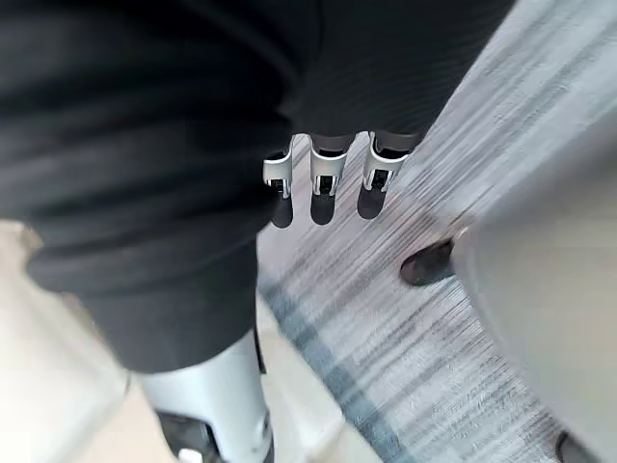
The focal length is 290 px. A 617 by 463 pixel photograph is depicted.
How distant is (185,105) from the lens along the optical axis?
4.6 centimetres

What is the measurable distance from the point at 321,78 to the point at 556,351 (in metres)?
0.112

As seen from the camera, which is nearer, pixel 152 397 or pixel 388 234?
pixel 152 397

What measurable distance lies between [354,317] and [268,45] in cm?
60.4

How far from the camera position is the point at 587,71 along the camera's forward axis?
492mm

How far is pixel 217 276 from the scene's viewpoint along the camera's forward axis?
6.1cm

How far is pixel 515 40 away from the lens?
0.540m

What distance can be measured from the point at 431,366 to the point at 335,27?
0.615 meters

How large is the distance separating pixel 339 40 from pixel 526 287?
100 millimetres

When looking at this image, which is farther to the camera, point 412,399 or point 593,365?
point 412,399

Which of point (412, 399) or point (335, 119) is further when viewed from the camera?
point (412, 399)

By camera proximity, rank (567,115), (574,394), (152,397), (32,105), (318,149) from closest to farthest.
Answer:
1. (32,105)
2. (152,397)
3. (574,394)
4. (318,149)
5. (567,115)

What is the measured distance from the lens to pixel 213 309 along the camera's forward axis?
0.204ft

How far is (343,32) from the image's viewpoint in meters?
0.056

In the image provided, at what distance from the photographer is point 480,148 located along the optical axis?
543mm

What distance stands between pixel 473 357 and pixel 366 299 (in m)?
0.212

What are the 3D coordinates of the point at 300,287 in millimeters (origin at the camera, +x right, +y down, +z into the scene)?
(-1, 101, 662)

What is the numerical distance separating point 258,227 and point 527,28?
2.468 feet

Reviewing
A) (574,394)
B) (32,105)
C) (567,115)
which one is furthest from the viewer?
(567,115)

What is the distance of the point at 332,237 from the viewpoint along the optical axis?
0.644 meters

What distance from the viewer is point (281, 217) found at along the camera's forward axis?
16.6cm

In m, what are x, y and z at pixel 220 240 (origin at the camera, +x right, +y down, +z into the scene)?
(-0.016, -0.001, 0.058)

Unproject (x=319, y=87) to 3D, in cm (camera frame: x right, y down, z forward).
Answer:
(0.5, -3.8, 7.1)
